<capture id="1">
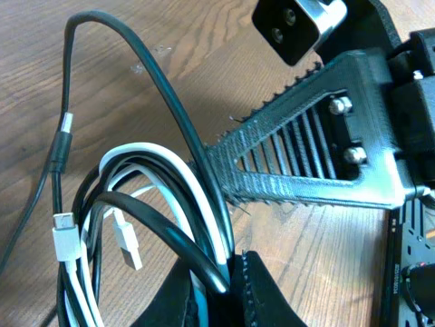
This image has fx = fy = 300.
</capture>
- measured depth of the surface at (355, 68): 11.2 cm.
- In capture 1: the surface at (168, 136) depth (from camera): 34.7 cm.
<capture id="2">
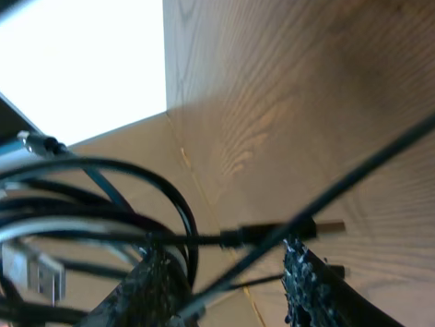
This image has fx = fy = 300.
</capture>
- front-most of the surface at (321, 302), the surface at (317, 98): The surface at (321, 302).
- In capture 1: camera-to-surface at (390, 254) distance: 40.4 cm.
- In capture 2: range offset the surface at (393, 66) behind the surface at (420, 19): 2.4 cm.
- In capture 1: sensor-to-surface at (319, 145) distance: 11.7 cm.
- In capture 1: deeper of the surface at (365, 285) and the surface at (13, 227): The surface at (365, 285).
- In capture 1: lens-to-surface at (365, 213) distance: 44.4 cm.
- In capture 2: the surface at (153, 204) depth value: 89.5 cm.
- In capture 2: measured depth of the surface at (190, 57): 52.7 cm.
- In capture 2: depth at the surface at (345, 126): 23.6 cm.
